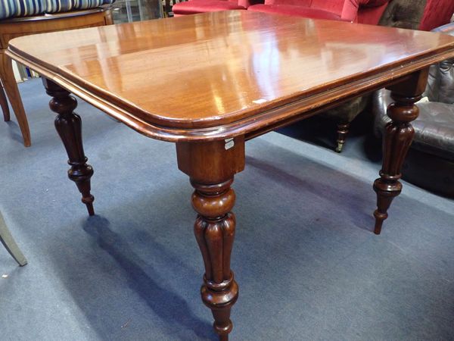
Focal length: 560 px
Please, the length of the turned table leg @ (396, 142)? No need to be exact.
0.6 m.
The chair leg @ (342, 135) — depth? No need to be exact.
3.0 m.
